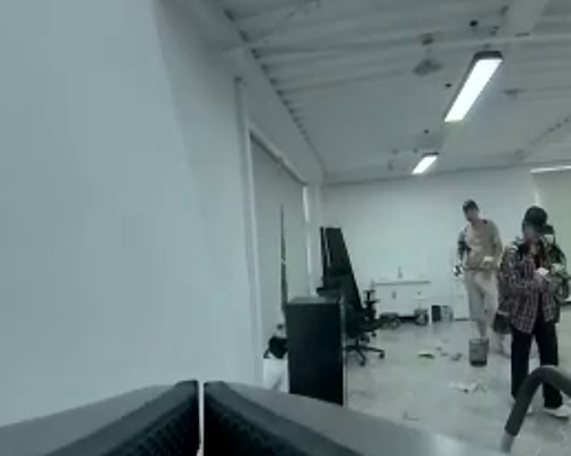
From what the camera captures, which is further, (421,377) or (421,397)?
(421,377)

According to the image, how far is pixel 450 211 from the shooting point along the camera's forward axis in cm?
552.0

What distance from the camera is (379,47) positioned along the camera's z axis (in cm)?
240.7

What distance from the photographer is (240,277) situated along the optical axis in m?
2.039

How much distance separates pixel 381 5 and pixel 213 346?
2247mm

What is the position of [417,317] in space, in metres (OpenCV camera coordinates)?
(2.220, 1.469, 5.568)

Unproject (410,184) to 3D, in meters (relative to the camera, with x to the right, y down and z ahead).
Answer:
(2.080, -0.698, 5.594)

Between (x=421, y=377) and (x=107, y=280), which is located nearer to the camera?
(x=107, y=280)

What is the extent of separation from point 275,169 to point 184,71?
8.410ft

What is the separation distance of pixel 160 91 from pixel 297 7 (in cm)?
115.6

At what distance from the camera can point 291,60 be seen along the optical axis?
2517mm

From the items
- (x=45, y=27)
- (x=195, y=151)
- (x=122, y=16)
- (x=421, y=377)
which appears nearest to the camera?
(x=45, y=27)

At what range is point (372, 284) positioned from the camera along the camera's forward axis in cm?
566.7

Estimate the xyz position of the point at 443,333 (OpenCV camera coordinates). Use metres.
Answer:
(2.505, 1.609, 5.131)

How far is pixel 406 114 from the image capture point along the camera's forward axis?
3.743m

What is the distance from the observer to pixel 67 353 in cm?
72.5

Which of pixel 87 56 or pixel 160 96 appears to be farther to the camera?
pixel 160 96

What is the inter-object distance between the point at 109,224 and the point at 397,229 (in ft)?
17.332

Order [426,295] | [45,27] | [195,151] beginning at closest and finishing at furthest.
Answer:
[45,27]
[195,151]
[426,295]

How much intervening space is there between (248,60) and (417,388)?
3346 mm

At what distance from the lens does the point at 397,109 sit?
361.2 cm

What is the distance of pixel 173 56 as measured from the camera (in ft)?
4.653

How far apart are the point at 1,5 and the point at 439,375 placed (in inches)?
171.47
